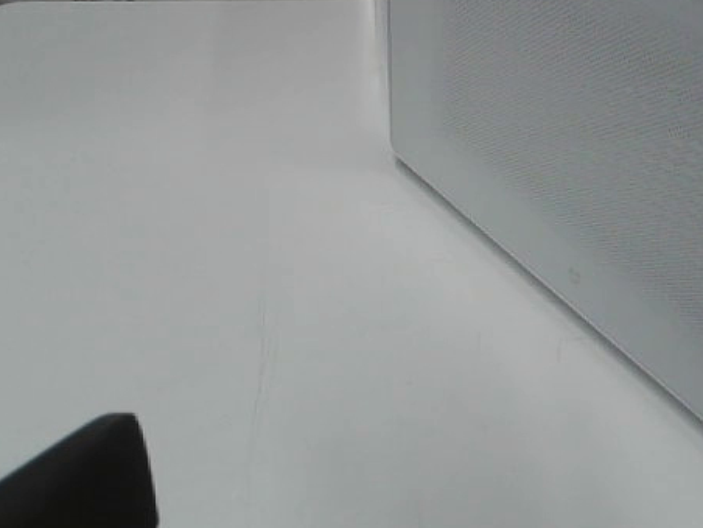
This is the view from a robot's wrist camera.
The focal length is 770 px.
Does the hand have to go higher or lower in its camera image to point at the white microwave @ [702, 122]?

Up

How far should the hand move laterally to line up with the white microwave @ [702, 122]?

Right 3.9 in

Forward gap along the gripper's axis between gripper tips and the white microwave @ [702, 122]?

8.4 in

